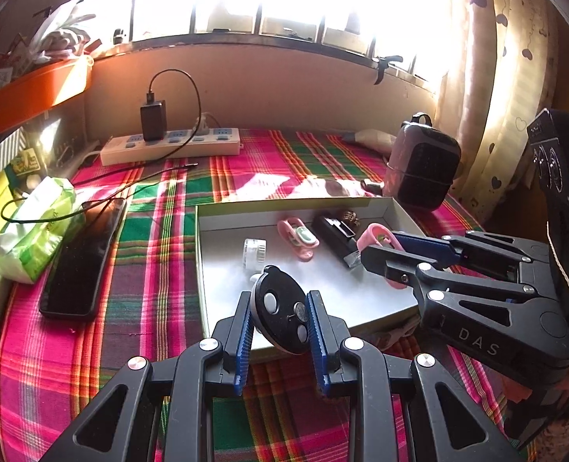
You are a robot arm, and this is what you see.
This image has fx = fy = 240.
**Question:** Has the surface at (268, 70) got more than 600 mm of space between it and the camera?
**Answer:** no

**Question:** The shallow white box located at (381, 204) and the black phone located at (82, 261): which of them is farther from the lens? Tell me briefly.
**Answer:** Farther: the shallow white box

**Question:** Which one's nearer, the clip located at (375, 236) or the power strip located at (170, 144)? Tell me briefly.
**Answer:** Should be the clip.

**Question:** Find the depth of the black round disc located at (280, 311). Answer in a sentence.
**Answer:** The camera is 105 mm from the black round disc located at (280, 311).

